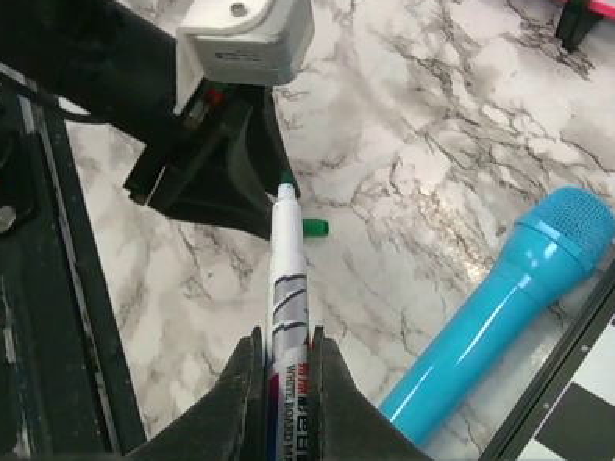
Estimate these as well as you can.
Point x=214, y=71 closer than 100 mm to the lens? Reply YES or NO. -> NO.
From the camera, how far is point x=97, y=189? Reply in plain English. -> About 553 mm.
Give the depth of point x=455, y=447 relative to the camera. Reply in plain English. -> I'd estimate 332 mm.
